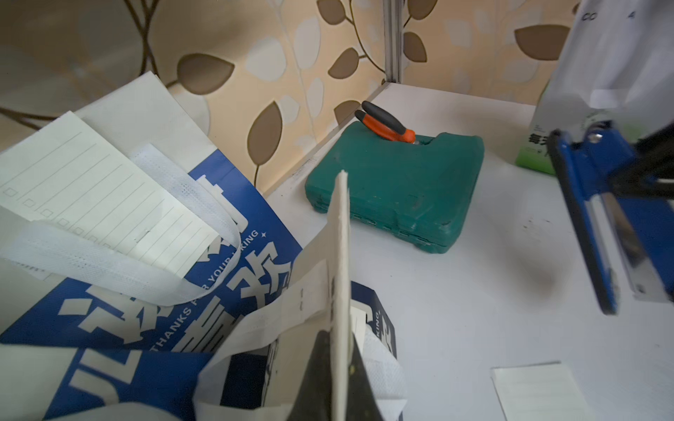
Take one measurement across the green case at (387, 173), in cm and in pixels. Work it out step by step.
Real size ≈ 23.3 cm
Edge pixels: (326, 154), (470, 199)
Size in pixels = √((470 − 326)² + (199 − 154)²) = 151 px
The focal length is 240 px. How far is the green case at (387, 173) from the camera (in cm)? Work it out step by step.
Depth = focal length × real size / size in pixels = 240 × 23.3 / 151 = 37.0 cm
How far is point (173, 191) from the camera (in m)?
0.22
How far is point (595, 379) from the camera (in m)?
0.22
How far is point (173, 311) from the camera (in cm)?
22.0
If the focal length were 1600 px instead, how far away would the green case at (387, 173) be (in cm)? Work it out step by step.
Depth = focal length × real size / size in pixels = 1600 × 23.3 / 151 = 246.9 cm
